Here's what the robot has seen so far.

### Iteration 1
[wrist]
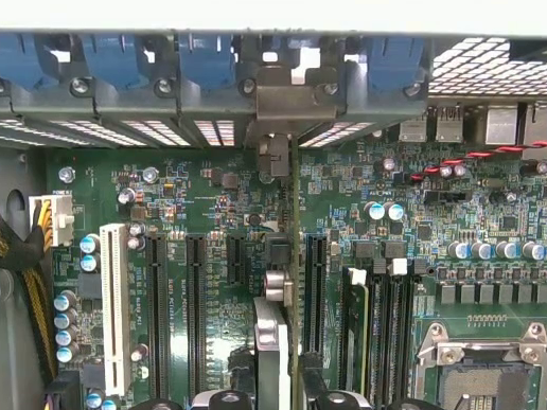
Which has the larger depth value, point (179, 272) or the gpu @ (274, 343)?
Point (179, 272).

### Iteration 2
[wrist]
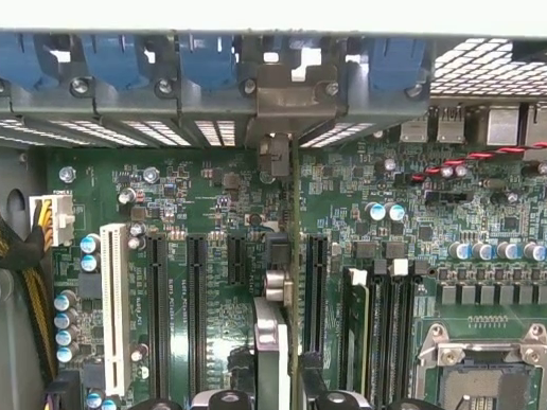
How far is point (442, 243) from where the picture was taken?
223 mm.
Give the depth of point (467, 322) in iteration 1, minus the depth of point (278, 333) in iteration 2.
88 mm.
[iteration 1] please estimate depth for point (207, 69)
93 mm.
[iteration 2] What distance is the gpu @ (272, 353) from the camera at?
132 mm.
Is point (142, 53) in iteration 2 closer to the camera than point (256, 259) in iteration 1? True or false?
True.
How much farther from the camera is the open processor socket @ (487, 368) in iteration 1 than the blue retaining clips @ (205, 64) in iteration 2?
136 mm.
